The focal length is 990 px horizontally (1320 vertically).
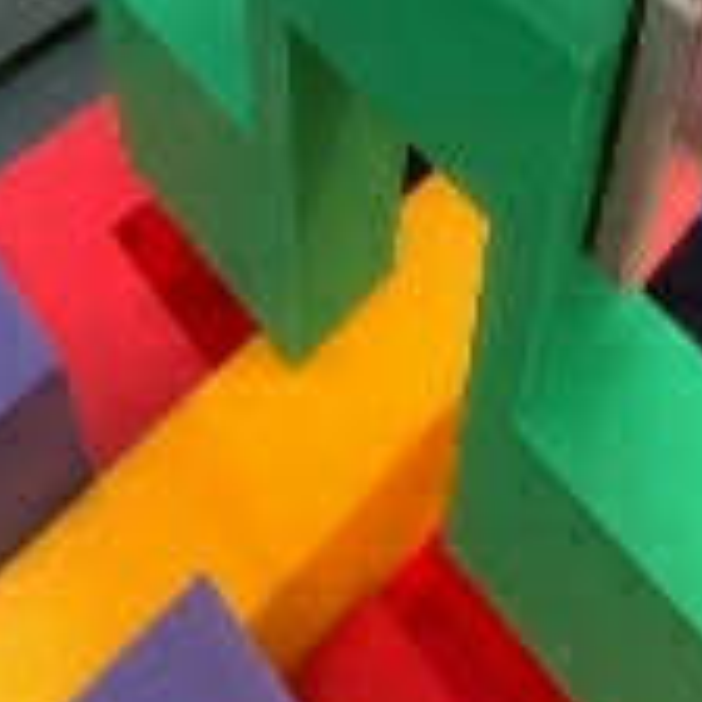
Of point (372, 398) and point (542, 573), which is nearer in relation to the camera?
point (542, 573)

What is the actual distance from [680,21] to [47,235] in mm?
193

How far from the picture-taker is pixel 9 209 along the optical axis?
0.261 meters

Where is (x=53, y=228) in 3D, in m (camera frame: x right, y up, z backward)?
(-0.077, 0.024, -0.258)

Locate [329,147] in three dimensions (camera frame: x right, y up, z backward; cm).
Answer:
(-0.4, 2.7, -17.3)

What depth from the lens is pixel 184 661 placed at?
0.149m

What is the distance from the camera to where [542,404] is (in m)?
0.151

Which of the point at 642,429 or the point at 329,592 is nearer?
the point at 642,429

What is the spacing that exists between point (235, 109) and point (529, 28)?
81 millimetres

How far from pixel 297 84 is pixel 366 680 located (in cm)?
9.5

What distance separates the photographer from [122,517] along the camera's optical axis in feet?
0.620

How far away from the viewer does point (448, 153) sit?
13.1 cm

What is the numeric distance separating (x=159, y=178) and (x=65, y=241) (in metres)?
0.051

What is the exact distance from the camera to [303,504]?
18.9 centimetres

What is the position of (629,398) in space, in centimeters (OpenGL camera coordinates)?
(4.3, -0.5, -15.2)

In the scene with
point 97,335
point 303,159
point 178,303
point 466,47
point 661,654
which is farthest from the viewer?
point 178,303

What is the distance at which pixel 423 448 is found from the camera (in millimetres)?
201

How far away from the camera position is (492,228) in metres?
0.131

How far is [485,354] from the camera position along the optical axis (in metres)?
0.146

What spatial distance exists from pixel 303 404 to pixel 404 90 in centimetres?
7.8

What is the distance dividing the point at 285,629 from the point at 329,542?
0.62 inches

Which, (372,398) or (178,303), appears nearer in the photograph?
(372,398)

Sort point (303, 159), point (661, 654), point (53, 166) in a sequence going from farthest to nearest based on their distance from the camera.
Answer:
point (53, 166)
point (303, 159)
point (661, 654)
